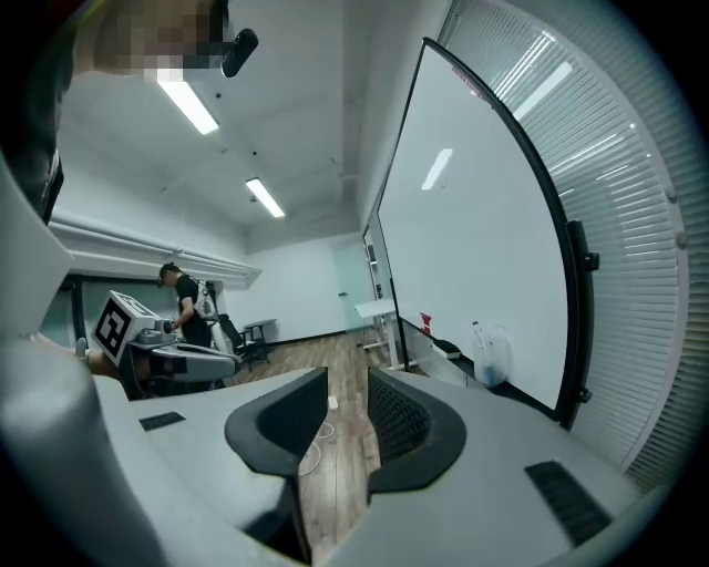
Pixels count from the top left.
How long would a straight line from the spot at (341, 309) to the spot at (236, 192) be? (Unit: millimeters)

3409 mm

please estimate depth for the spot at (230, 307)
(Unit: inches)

125.2 in

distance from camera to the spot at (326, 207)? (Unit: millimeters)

4137 mm

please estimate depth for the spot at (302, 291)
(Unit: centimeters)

401.9 cm

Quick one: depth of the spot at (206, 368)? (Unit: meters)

0.145 m

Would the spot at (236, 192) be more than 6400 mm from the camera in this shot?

no

